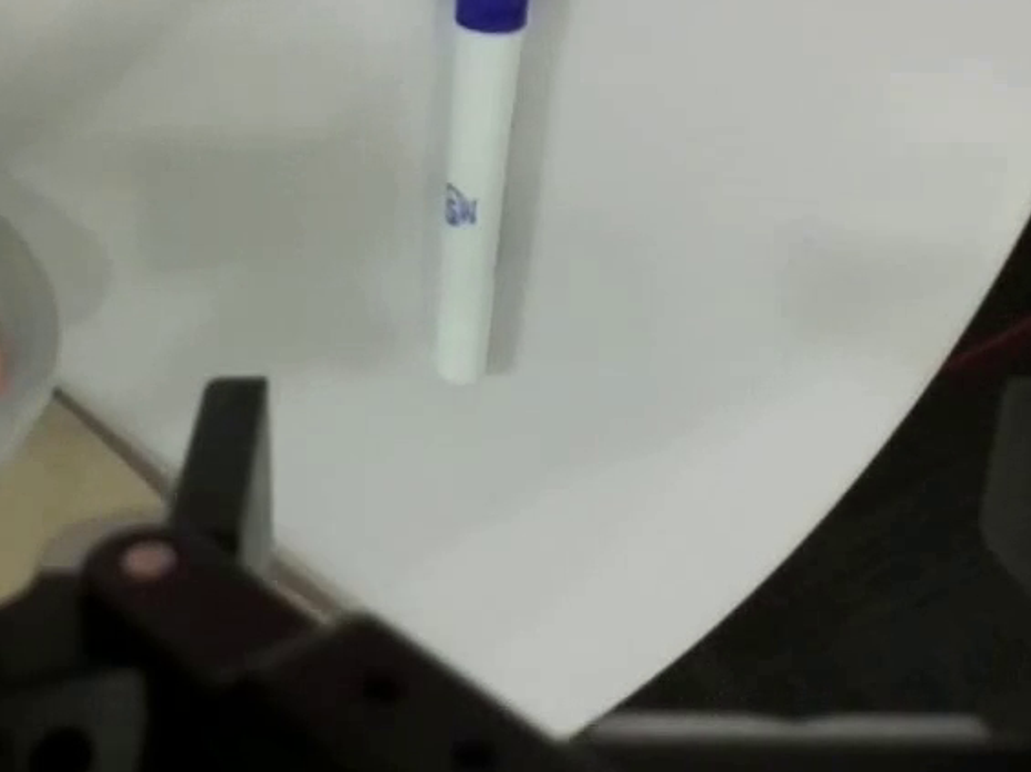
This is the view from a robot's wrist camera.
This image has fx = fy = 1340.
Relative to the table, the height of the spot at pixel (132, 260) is 0 millimeters.
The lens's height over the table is 228 millimeters.
